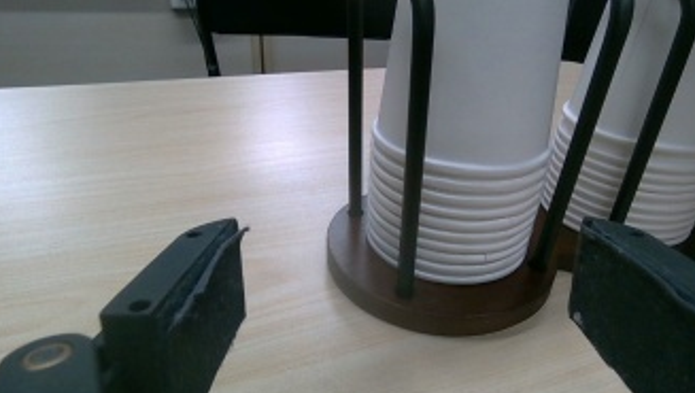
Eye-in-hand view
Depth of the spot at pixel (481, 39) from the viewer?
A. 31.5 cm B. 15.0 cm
B.
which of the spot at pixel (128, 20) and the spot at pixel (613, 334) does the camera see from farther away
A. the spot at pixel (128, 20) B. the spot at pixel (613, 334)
A.
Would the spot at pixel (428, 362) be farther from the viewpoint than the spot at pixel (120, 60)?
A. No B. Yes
A.
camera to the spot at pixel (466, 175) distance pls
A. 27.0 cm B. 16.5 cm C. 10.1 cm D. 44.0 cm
B.
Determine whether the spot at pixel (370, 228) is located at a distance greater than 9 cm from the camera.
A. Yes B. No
A.
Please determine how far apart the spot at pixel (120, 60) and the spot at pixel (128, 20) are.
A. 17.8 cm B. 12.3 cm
B.
